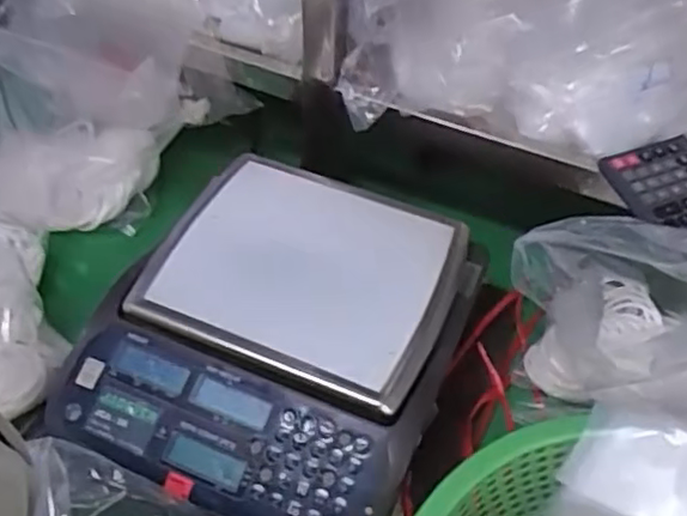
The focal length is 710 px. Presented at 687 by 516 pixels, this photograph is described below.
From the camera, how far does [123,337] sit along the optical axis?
70.2cm

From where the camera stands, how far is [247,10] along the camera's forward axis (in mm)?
858

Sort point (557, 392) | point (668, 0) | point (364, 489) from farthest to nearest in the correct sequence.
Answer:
point (557, 392) → point (668, 0) → point (364, 489)

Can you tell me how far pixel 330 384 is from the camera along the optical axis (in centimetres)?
65.4

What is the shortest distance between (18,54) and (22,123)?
0.407ft

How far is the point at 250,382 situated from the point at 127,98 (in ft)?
1.325

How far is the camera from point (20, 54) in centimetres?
80.0

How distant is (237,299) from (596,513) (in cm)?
45.6

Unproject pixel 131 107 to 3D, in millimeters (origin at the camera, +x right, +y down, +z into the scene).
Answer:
(-259, -185, 873)

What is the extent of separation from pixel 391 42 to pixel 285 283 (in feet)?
0.996

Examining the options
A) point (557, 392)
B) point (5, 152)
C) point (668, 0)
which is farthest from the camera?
point (5, 152)

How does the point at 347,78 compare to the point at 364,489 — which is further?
the point at 347,78

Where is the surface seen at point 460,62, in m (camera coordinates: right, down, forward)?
(0.132, -0.221, 0.797)

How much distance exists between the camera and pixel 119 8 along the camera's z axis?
2.864 feet

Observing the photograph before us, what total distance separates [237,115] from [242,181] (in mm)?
164

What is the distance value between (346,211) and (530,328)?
0.262m

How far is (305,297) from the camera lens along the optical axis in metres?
0.842

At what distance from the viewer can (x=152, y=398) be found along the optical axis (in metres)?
0.677

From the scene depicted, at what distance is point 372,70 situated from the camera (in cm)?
80.6

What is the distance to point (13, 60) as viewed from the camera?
0.813 m

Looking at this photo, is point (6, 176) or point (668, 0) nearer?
point (668, 0)

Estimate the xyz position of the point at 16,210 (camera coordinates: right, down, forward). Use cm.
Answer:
(-41.0, -6.0, 90.1)

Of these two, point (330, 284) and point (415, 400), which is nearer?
point (415, 400)
